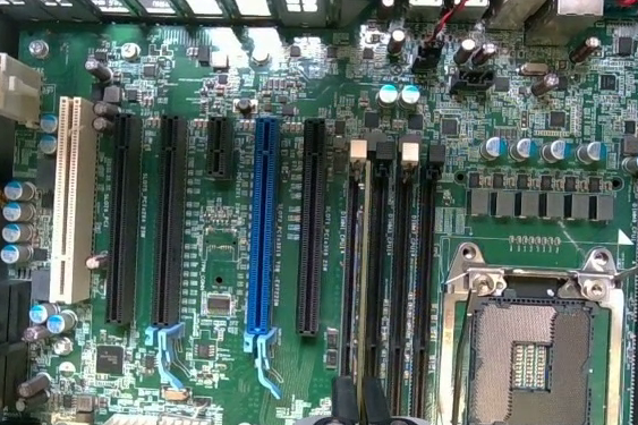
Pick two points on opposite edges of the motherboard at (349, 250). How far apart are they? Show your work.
Real size ~ 26.7 cm
Edge pixels: (17, 255), (636, 247)
Size in the image = sqrt((636 - 17)**2 + (255 - 247)**2) = 619 px
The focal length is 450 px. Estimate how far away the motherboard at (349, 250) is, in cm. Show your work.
Depth = focal length * real size / size in the image = 450 * 26.7 / 619 = 19.4 cm
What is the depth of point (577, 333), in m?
0.19
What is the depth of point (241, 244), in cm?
19.6
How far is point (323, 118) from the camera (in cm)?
18.8
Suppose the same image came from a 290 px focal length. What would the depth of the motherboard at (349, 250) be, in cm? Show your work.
Depth = focal length * real size / size in the image = 290 * 26.7 / 619 = 12.5 cm
